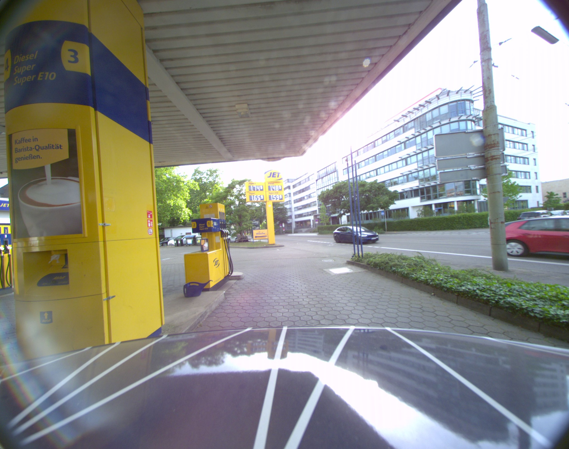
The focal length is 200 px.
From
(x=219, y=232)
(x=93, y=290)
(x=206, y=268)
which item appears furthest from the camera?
(x=219, y=232)

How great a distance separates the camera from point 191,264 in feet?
15.2

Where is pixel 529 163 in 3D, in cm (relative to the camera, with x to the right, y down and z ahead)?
(5390, -1396, 4416)

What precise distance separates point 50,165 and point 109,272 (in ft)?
3.59

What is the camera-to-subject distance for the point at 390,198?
31.4m

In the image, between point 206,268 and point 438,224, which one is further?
point 438,224

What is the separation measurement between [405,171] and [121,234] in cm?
4424

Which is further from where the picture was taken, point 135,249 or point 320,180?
point 320,180

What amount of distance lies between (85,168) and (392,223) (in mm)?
35258

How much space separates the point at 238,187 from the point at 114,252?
26.7 metres

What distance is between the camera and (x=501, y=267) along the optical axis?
728cm

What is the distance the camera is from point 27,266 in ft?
5.69

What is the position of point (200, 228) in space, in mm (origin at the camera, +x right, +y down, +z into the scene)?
(-2133, 51, 4990)

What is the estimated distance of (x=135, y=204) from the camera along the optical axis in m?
2.48

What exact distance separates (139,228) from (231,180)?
84.8 feet

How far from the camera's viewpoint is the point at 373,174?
44.7m

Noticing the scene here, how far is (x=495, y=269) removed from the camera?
237 inches

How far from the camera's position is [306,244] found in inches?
852

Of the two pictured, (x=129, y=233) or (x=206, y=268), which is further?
(x=206, y=268)

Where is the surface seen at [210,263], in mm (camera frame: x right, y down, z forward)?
(-1837, 895, 4875)

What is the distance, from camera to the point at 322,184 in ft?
203

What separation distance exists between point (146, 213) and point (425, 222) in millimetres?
31857

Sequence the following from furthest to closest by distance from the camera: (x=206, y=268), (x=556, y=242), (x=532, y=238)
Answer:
(x=532, y=238)
(x=556, y=242)
(x=206, y=268)
